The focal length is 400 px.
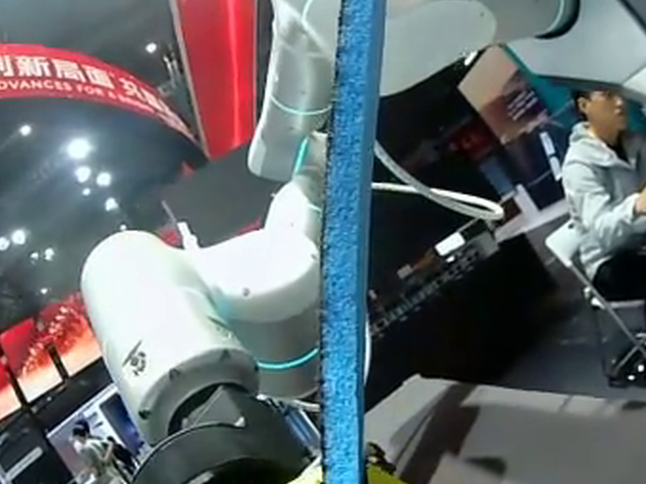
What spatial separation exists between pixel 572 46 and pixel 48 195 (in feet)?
20.723

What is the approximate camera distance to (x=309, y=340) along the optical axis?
1.189 feet

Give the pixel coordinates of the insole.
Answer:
(342, 302)

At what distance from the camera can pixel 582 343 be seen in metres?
1.874

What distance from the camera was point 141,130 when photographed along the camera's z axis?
16.899 feet

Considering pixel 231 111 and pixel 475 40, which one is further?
pixel 231 111

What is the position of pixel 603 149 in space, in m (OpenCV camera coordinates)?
(0.925, -0.364, 1.111)

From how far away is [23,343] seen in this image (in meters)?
5.203

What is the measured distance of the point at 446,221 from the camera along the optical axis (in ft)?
8.571

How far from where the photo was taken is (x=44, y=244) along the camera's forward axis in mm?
5523

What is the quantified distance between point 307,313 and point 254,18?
5305mm

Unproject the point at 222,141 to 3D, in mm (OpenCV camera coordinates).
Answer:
(-1511, -1530, 5815)

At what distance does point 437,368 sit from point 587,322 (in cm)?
100.0

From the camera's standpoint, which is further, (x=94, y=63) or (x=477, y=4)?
(x=94, y=63)

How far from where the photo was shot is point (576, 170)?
116.3 cm

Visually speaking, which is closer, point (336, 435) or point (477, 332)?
point (336, 435)

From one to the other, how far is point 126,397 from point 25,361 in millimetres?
7001

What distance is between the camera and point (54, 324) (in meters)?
5.480
